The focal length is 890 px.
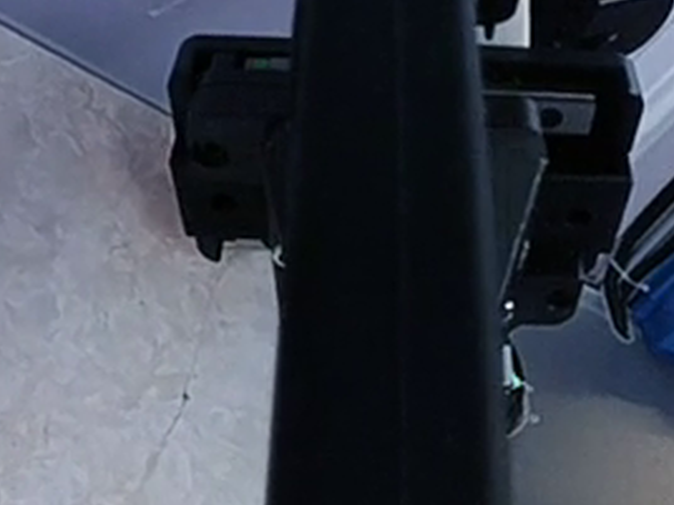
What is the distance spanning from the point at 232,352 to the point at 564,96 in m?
0.359

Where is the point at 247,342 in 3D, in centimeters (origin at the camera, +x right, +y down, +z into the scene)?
(-5.2, 5.4, 52.4)

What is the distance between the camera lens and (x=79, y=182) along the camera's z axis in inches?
21.01

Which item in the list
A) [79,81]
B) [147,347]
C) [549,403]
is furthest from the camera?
[549,403]

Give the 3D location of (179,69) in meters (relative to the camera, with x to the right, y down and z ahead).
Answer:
(-0.034, -0.039, 0.186)

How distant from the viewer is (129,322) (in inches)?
18.94

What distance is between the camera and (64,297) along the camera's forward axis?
1.523ft

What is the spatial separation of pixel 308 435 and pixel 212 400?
42.2cm

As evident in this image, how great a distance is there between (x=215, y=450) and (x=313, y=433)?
0.405 m

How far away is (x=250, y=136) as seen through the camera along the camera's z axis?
179mm

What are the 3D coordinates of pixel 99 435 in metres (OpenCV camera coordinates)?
(-0.115, 0.091, 0.418)

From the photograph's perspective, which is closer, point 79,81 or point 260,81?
point 260,81

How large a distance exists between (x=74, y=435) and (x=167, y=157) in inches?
10.25

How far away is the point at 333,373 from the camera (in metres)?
0.066

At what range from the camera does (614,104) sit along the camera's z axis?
181 mm

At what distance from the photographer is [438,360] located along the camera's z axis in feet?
0.215

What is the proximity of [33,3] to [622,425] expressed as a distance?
581 mm

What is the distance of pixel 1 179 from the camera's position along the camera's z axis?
1.623 feet

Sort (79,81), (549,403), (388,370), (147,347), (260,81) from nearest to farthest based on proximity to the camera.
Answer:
(388,370) < (260,81) < (147,347) < (79,81) < (549,403)

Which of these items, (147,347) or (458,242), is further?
(147,347)

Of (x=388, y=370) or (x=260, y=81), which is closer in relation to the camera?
(x=388, y=370)

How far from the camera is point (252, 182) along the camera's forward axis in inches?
7.36

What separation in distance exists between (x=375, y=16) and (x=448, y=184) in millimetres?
19
